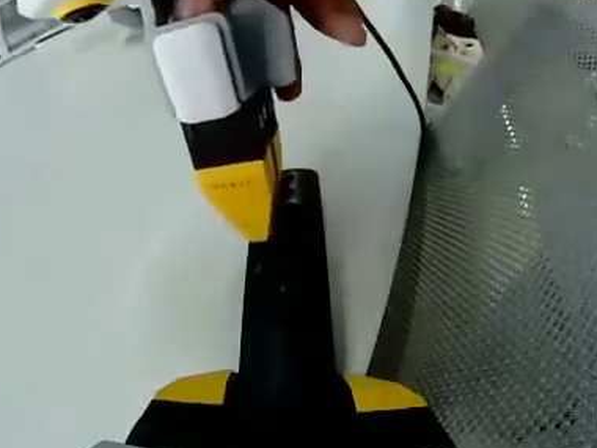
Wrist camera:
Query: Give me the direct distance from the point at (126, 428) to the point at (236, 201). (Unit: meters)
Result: roughly 0.110 m
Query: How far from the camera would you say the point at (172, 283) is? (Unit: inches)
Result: roughly 6.3 in
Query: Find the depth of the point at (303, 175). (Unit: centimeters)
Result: roughly 17.7 cm
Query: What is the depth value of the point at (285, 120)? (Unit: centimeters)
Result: roughly 25.6 cm
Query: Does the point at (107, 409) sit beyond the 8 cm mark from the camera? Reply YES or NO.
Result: YES
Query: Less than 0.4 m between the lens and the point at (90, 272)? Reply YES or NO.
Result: YES
